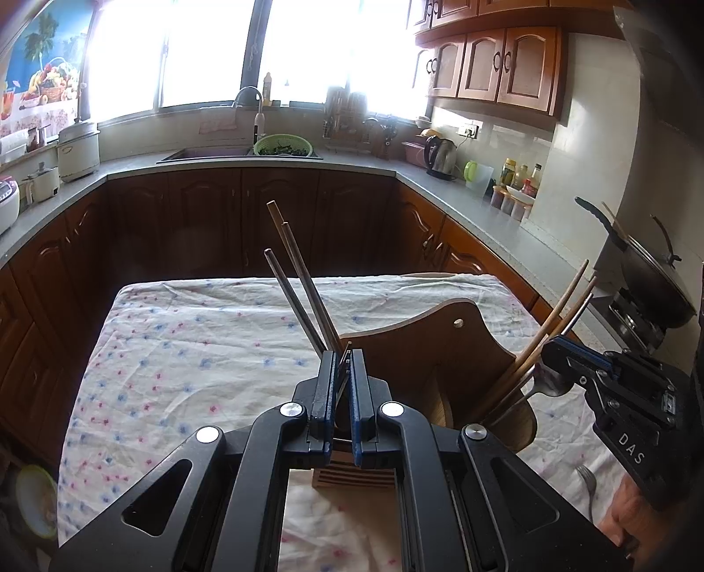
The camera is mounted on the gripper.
depth to the curved brown wooden utensil holder at (x=434, y=348)	16.8 cm
the metal spoon at (x=548, y=384) depth from viewpoint	13.6 cm
depth reading for the point at (x=263, y=294)	41.1 cm
range the curved brown wooden utensil holder at (x=434, y=348) to the point at (x=263, y=294)	30.4 cm
measured depth of the point at (x=520, y=435)	14.1 cm
the point at (x=272, y=167) distance to camera	108.4 cm
sensor-to-point at (x=290, y=485) distance	20.0 cm
the point at (x=394, y=231) depth from viewpoint	125.5 cm
